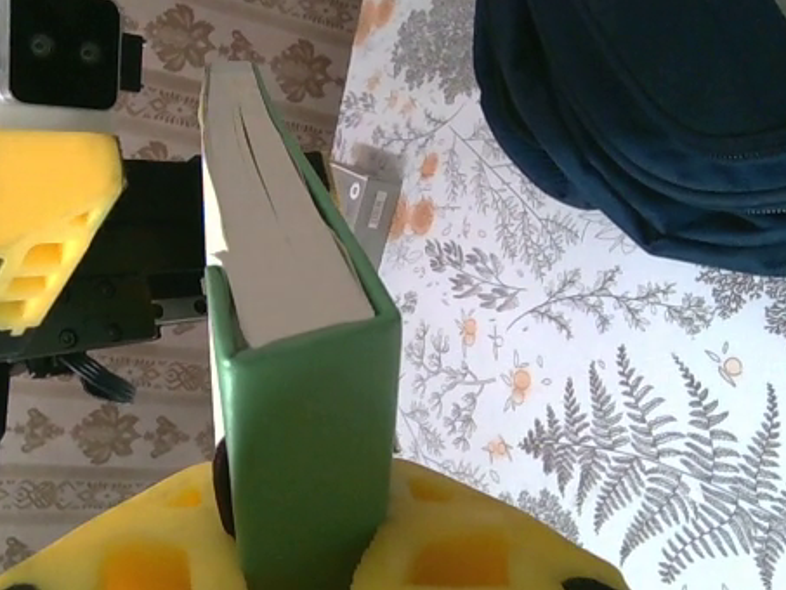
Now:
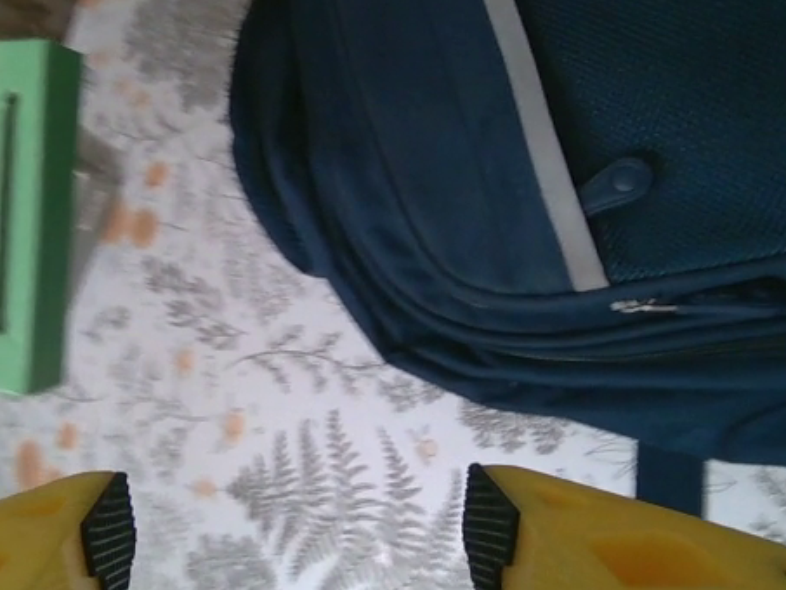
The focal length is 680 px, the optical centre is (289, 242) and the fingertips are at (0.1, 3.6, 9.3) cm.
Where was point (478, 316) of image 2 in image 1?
[743, 178]
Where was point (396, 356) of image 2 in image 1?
[660, 243]
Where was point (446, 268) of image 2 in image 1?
[695, 128]
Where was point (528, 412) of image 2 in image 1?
out of view
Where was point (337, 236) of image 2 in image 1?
[582, 139]
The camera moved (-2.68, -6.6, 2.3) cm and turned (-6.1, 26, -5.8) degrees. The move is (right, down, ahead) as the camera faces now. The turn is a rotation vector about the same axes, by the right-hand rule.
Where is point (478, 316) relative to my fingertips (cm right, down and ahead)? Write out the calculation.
In image 1: (743, 178)
Lens distortion: small
Without the rotation = (743, 178) rotated by (6.1, -26, 5.8) degrees = (391, 145)
Shift in y = 145 − 316 = -171 px
Pixels from centre = 145 − 242 = -97 px
Depth = (focal length × move down − pixels from centre × move ahead) / shift = (680 × (-6.6) − (-97) × 2.3) / (-171) = (-4488 − (-223.1)) / (-171) = -4264.9 / (-171) = 24.9 cm
Right of the camera = (x − centre x) × depth / focal length = (478 − 289) × 24.9 / 680 = 6.9 cm
Down from the camera = (y − centre y) × depth / focal length = (316 − 242) × 24.9 / 680 = 2.7 cm
Offset = (right, down, depth) − fingertips = (6.9, 2.7, 24.9) − (0.1, 3.6, 9.3) = (6.8, -0.9, 15.6) cm
Is that point where the fingertips would close? no
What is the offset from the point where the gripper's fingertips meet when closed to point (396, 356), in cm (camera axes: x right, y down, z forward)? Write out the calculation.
In image 1: (660, 243)
Lens distortion: small
Without the rotation = (660, 243) rotated by (6.1, -26, 5.8) degrees = (323, 192)
Shift in y = 192 − 356 = -164 px
Pixels from centre = 192 − 242 = -50 px
Depth = (focal length × move down − pixels from centre × move ahead) / shift = (680 × (-6.6) − (-50) × 2.3) / (-164) = (-4488 − (-115)) / (-164) = -4373 / (-164) = 26.7 cm
Right of the camera = (x − centre x) × depth / focal length = (396 − 289) × 26.7 / 680 = 4.2 cm
Down from the camera = (y − centre y) × depth / focal length = (356 − 242) × 26.7 / 680 = 4.5 cm
Offset = (right, down, depth) − fingertips = (4.2, 4.5, 26.7) − (0.1, 3.6, 9.3) = (4.1, 0.9, 17.4) cm
Is that point where the fingertips would close? no
